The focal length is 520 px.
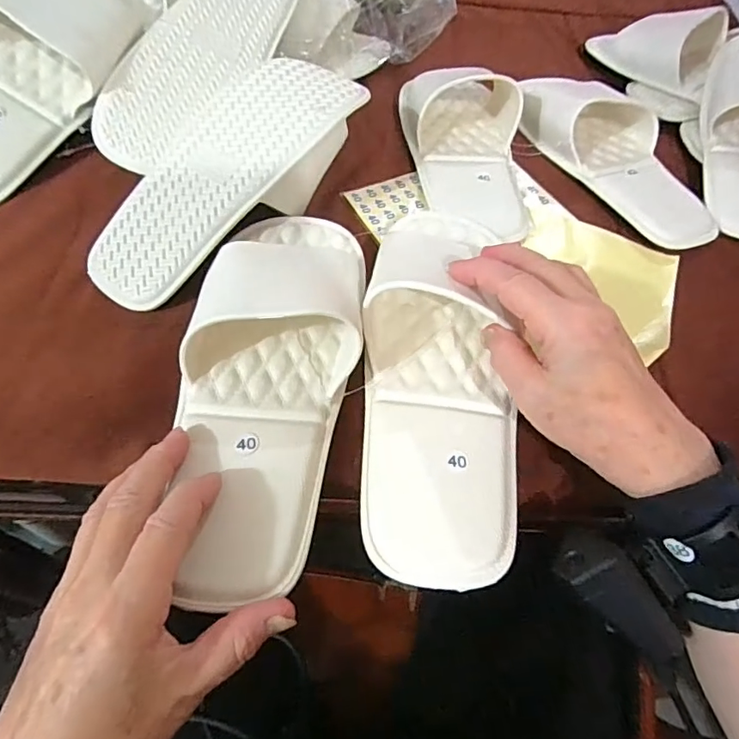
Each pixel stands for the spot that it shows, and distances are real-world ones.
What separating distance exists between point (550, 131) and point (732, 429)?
0.28m

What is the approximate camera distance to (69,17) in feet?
1.19

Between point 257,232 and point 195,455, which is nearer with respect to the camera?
point 195,455

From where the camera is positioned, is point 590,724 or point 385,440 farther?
point 590,724

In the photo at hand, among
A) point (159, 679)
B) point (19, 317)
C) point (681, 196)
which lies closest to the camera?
point (159, 679)

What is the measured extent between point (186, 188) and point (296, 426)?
186 mm

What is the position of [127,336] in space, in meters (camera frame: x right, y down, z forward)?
(-0.153, -0.021, 0.327)

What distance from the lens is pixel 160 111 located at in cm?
39.8

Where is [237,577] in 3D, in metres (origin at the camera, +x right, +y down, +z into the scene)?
(-0.062, 0.099, 0.246)

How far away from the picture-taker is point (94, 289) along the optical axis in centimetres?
34.6

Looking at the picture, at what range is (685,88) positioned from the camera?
49.3 cm

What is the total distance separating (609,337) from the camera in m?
0.24

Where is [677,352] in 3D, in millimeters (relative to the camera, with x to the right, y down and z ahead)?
(210, -11, 349)

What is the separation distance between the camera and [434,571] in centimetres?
25.7

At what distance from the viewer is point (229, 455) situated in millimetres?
275

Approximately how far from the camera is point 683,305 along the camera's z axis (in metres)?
0.38

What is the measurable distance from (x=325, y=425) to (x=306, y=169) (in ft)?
0.60

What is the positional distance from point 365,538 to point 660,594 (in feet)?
0.48

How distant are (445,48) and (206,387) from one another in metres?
0.46

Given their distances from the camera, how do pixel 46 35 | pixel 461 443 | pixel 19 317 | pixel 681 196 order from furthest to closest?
pixel 681 196
pixel 46 35
pixel 19 317
pixel 461 443

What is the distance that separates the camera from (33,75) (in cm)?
39.6

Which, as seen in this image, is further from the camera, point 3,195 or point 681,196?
point 681,196

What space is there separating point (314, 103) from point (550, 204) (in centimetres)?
20.6
